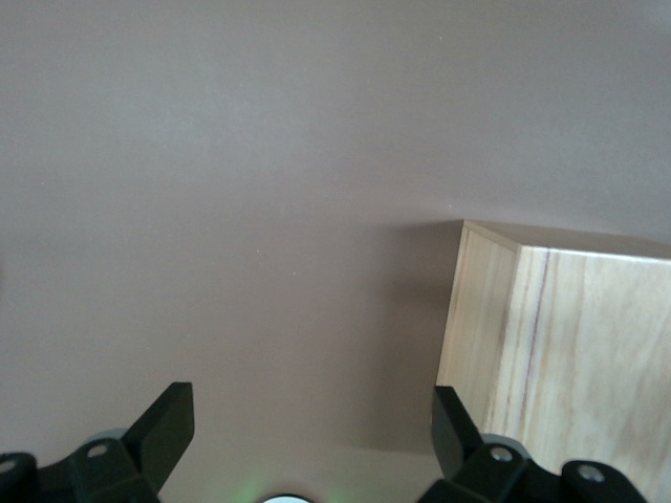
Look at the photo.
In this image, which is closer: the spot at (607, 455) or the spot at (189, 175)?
the spot at (607, 455)
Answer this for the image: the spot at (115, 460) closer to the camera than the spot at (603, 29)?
yes
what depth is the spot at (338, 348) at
0.66 metres
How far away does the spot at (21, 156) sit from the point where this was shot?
0.61 metres
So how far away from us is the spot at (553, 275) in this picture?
0.41 metres
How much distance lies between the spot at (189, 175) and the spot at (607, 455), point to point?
0.65 metres
